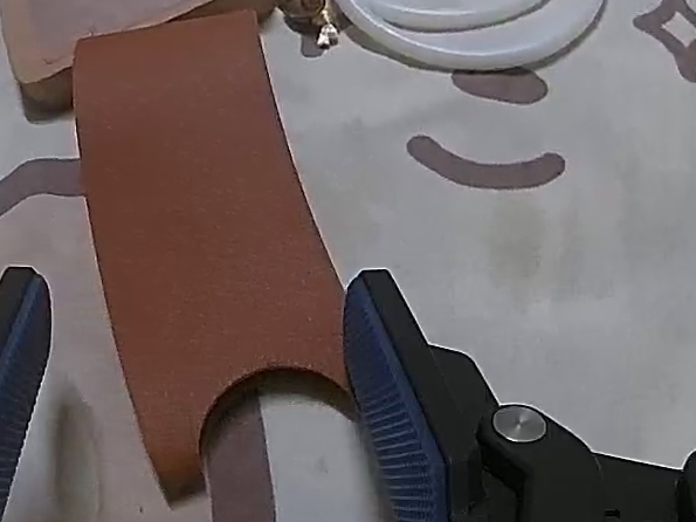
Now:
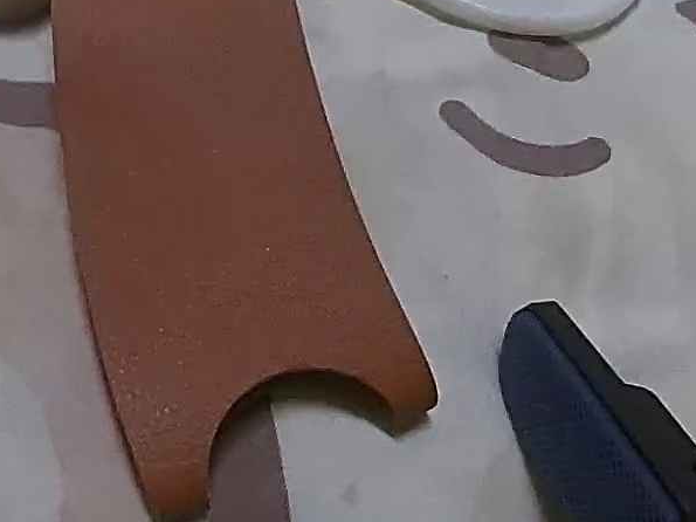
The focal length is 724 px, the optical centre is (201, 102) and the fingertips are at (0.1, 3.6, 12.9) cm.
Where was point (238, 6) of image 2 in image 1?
[221, 78]
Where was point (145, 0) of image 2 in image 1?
[148, 86]
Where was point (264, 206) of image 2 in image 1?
[244, 241]
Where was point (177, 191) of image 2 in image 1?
[175, 235]
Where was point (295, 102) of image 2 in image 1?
[268, 150]
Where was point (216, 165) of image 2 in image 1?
[206, 212]
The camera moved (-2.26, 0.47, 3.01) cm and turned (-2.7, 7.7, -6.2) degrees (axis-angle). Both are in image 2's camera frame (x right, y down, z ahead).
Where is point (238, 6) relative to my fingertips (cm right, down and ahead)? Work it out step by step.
Match in image 1: (221, 78)
Lens distortion: small
Corrected for the turn = (221, 78) rotated by (2.7, -7.7, 6.2) degrees = (128, 41)
Disparity in x = 128 - 238 = -110 px
Pixels from centre = 128 - 201 = -73 px
Depth = (focal length * move right - pixels from centre * move ahead) / disparity = (724 * (-2.26) - (-73) * 3.01) / (-110) = (-1636.24 - (-219.73)) / (-110) = -1416.51 / (-110) = 12.9 cm
Right of the camera = (x - centre x) * depth / focal length = (238 - 201) * 12.9 / 724 = 0.7 cm
Down from the camera = (y - centre y) * depth / focal length = (6 - 102) * 12.9 / 724 = -1.7 cm
From the fingertips = (right, down, depth) - fingertips = (0.7, -1.7, 12.9) - (0.1, 3.6, 12.9) = (0.6, -5.3, 0.0) cm
Is that point where the fingertips would close? no
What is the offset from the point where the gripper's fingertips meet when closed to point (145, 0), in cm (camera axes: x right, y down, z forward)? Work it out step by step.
Match in image 1: (148, 86)
Lens distortion: small
Corrected for the turn = (148, 86) rotated by (2.7, -7.7, 6.2) degrees = (53, 40)
Disparity in x = 53 - 145 = -92 px
Pixels from centre = 53 - 201 = -148 px
Depth = (focal length * move right - pixels from centre * move ahead) / disparity = (724 * (-2.26) - (-148) * 3.01) / (-92) = (-1636.24 - (-445.48)) / (-92) = -1190.76 / (-92) = 12.9 cm
Right of the camera = (x - centre x) * depth / focal length = (145 - 201) * 12.9 / 724 = -1.0 cm
Down from the camera = (y - centre y) * depth / focal length = (0 - 102) * 12.9 / 724 = -1.8 cm
From the fingertips = (right, down, depth) - fingertips = (-1.0, -1.8, 12.9) - (0.1, 3.6, 12.9) = (-1.1, -5.4, 0.0) cm
Is that point where the fingertips would close? no
